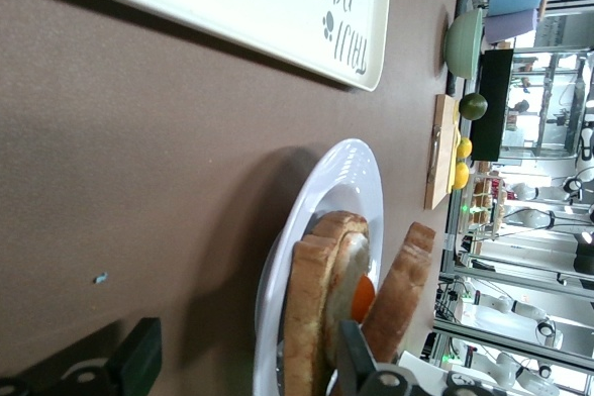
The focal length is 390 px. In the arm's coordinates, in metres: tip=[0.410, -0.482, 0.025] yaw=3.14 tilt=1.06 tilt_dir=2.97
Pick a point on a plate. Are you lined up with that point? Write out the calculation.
Plate: pixel (343, 182)
Where the gripper would land if lowered straight down: (182, 326)
Gap right in the picture ~ 0.131 m
Gap up in the picture ~ 0.048 m
Picture right, in the arm's axes = (cos(yaw), sin(yaw)) = (cos(3.14), sin(3.14)) = (-1.000, 0.002)
Picture up, in the arm's axes = (-sin(yaw), cos(yaw)) = (-0.002, -1.000)
Move = gap right * picture right + gap up * picture up = 0.131 * (-1.000, 0.002) + 0.048 * (-0.002, -1.000) = (-0.131, -0.048) m
Goal = tip + move = (0.410, -0.482) + (-0.131, -0.048) = (0.279, -0.530) m
Length of the move = sqrt((-0.131)**2 + (-0.048)**2) = 0.140 m
Lined up (within 0.02 m)? 0.140 >= 0.02, so no
